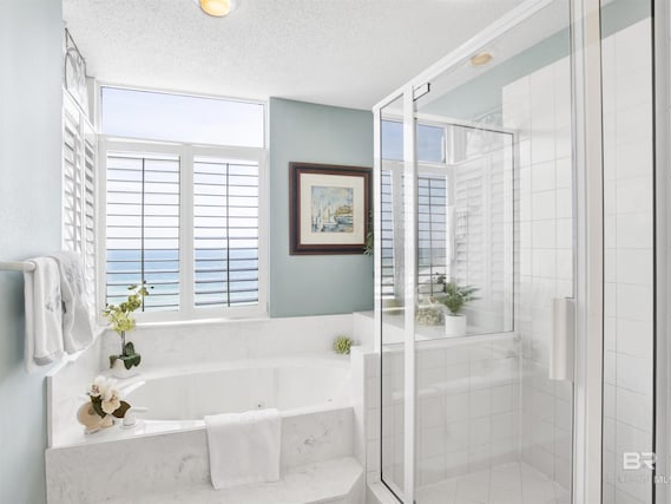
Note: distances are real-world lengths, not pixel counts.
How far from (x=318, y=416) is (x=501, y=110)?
1632 millimetres

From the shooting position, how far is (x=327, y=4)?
1914 mm

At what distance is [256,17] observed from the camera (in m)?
2.00

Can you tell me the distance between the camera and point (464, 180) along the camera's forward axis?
4.95 ft

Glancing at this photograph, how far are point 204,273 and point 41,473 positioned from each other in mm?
1601

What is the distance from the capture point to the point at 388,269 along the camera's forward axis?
1.99 metres

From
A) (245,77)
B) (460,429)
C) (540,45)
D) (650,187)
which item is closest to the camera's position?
(650,187)

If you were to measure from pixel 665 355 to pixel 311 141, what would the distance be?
8.80 ft

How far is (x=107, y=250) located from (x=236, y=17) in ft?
5.91

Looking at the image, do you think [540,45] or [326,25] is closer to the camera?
[540,45]

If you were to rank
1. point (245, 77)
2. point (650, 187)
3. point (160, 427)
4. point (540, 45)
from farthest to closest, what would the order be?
point (245, 77), point (160, 427), point (540, 45), point (650, 187)

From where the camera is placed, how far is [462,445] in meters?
1.55

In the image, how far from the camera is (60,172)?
71.4 inches

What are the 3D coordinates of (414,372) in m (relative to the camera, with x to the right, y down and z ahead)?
(0.35, 0.54, 1.78)

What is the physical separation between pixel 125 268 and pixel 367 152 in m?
2.10

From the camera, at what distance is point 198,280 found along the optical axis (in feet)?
9.76

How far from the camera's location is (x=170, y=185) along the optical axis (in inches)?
114

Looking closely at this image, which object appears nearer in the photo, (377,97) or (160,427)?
(160,427)

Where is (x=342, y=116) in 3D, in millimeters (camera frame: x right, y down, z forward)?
(57, -1131, 3278)

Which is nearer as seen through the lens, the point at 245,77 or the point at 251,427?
the point at 251,427

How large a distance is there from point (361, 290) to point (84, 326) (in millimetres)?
2191

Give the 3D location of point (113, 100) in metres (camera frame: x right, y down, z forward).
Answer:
(-1.63, -1.11, 2.83)

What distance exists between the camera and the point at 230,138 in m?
3.12
